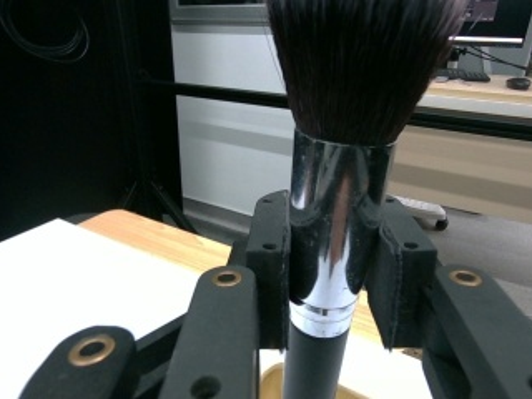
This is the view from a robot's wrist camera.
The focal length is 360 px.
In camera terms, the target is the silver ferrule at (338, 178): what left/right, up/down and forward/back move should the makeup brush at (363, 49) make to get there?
left: 2 millimetres, down: 20 millimetres, forward: 16 millimetres

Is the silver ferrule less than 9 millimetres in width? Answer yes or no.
no

